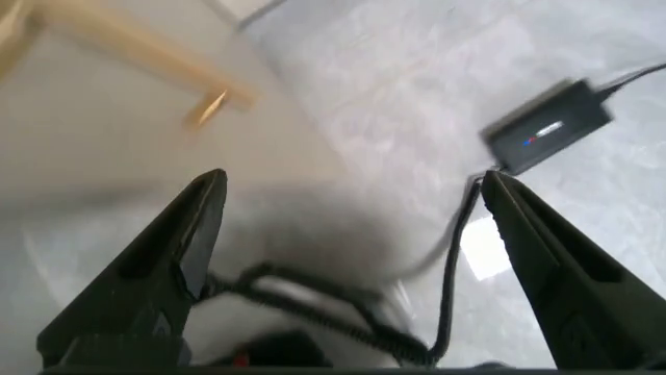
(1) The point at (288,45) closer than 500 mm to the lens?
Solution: No
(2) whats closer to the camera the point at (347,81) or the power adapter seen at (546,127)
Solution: The power adapter seen at (546,127)
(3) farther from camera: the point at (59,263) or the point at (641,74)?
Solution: The point at (59,263)
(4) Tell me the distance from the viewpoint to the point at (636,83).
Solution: 655 mm
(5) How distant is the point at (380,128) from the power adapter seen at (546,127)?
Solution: 327 mm
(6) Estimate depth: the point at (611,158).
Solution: 662 mm
